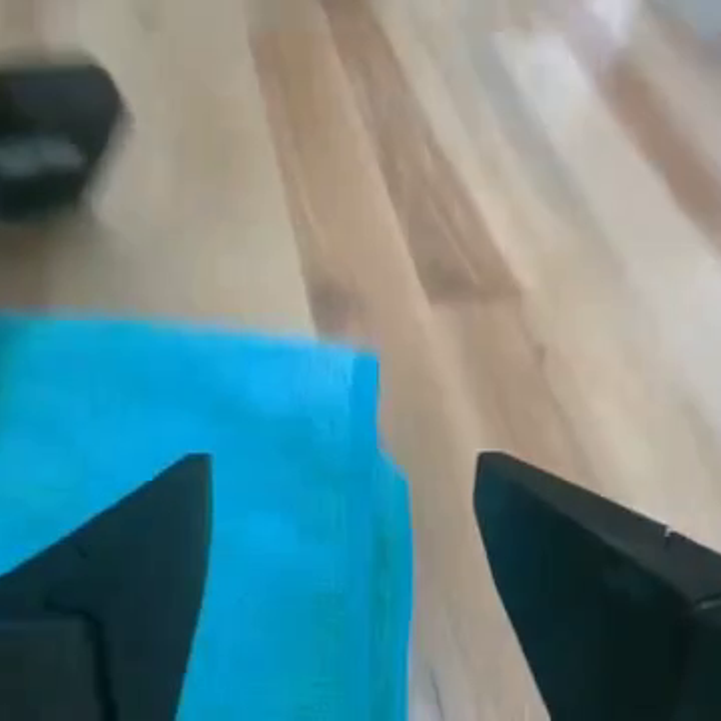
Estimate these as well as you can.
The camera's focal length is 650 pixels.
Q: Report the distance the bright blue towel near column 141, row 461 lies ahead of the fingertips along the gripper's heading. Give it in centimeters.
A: About 6.7cm.
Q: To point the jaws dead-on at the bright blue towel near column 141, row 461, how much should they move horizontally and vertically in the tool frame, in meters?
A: Left by 0.051m / down by 0.035m.
